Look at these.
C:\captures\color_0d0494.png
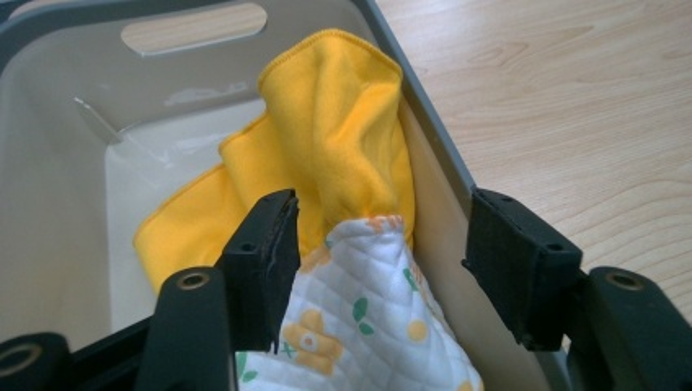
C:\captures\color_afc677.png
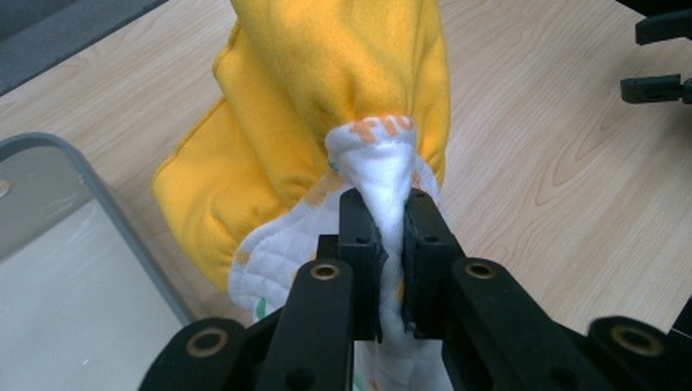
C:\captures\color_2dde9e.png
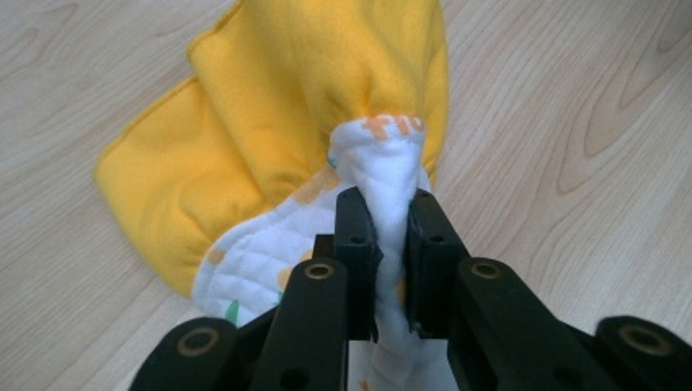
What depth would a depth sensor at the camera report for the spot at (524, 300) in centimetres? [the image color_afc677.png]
6.2 cm
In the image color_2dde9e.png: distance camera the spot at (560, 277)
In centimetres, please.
17.1 cm
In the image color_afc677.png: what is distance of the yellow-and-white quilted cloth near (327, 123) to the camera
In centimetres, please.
10.0 cm
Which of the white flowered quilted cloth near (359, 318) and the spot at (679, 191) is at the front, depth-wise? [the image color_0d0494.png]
the white flowered quilted cloth near (359, 318)
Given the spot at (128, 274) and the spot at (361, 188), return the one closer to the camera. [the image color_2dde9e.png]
the spot at (361, 188)
